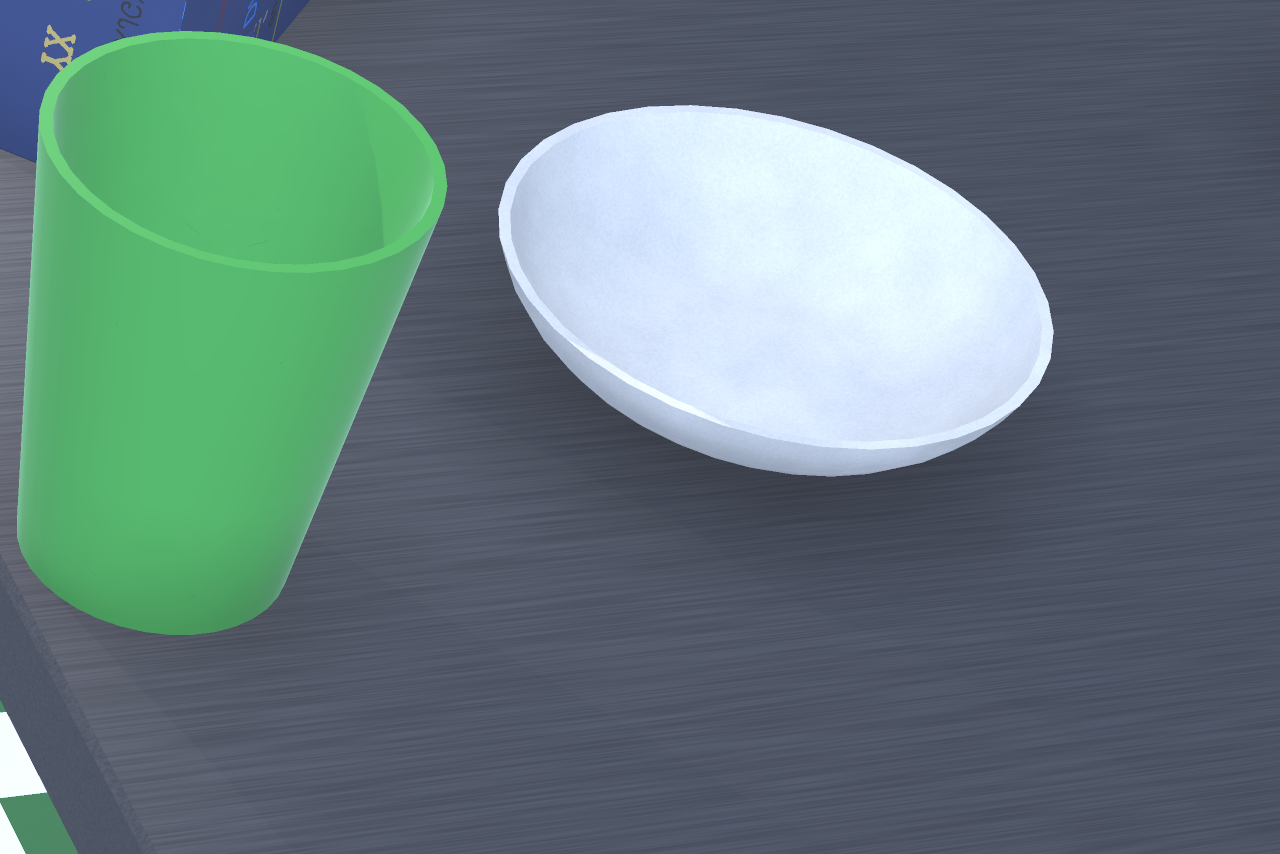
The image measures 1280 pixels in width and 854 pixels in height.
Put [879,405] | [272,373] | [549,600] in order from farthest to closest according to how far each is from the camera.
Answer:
[879,405]
[549,600]
[272,373]

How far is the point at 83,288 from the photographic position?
1145mm

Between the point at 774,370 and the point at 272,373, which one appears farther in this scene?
the point at 774,370

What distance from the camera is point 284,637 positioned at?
121.1 centimetres

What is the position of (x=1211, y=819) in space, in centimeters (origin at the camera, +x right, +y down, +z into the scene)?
(13.5, 9.2, 123.8)

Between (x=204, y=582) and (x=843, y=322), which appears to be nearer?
(x=204, y=582)

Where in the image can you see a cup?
(192,348)

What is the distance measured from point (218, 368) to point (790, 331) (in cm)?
24.5

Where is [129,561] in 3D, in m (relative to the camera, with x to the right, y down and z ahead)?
(-0.115, 0.030, 1.186)

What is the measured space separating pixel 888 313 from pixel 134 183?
0.24 meters

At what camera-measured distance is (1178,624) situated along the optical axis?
129.7cm

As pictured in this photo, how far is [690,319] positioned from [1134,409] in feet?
0.39

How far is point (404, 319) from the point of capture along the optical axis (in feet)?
4.34

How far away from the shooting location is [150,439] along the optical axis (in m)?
1.16

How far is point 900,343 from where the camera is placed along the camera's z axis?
135.4 cm

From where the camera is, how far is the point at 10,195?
132.5 centimetres

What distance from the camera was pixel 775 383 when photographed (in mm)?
1331

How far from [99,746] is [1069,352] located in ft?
1.08
